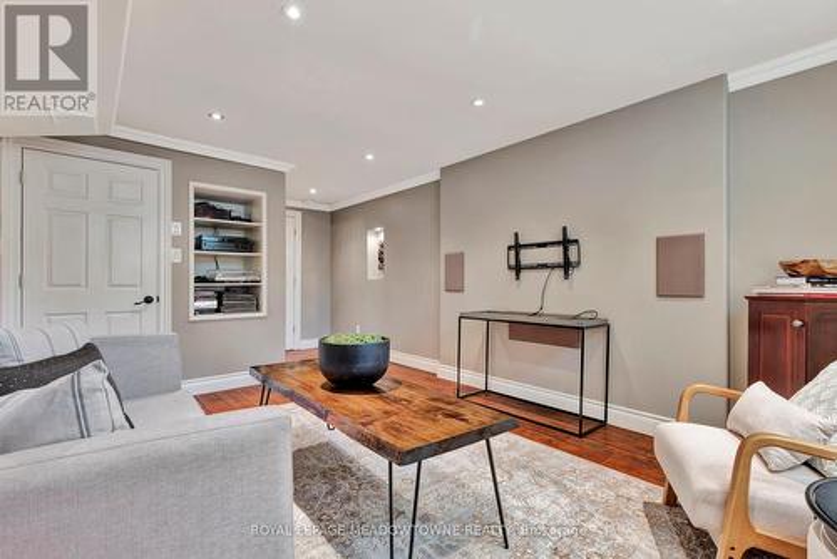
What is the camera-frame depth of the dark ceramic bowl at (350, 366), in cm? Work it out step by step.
Opposite edges: (318, 363), (389, 363)
True span across the view ~ 35.6 cm
Span in the image = 389 - 318 = 71 px
Focal length ~ 410 px
Depth = focal length * true span / span in the image = 410 * 35.6 / 71 = 205.6 cm
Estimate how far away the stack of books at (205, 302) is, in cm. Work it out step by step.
Opposite edges: (193, 302), (218, 302)
True span across the view ~ 25.4 cm
Span in the image = 218 - 193 = 25 px
Depth = focal length * true span / span in the image = 410 * 25.4 / 25 = 416.6 cm
